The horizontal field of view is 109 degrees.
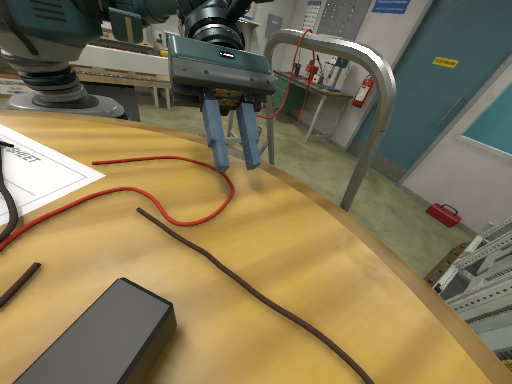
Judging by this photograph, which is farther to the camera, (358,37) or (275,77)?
(275,77)

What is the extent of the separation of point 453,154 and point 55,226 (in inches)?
131.07

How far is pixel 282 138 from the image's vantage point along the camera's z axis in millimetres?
3289

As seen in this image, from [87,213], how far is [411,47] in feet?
12.117

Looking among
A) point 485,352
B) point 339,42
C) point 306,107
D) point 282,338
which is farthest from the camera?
point 306,107

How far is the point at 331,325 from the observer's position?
13.2 centimetres

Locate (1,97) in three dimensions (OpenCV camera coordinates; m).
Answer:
(-3.267, -1.213, 2.361)

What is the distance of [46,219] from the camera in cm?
14.8

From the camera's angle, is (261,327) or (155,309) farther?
(261,327)

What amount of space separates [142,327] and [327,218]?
0.195 meters

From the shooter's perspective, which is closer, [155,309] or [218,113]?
[155,309]

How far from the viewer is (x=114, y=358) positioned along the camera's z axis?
75 mm

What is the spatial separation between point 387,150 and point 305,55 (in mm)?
2536

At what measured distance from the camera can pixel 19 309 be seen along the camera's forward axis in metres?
0.105

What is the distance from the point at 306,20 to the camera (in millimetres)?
3576

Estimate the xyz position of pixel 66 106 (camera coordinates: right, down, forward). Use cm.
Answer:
(-61.3, -27.7, 59.5)

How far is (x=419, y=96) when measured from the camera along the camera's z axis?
2444 mm

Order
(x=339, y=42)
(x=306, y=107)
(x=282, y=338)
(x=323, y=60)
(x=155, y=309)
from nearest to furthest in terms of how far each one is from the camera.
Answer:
(x=155, y=309), (x=282, y=338), (x=339, y=42), (x=323, y=60), (x=306, y=107)

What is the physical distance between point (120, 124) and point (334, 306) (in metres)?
0.361

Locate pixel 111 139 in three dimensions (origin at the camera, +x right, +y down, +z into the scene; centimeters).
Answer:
(-19.6, -7.1, 24.9)

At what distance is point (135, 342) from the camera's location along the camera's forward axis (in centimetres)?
8.0

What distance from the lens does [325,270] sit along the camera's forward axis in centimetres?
16.5

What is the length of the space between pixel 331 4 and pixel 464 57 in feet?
7.315
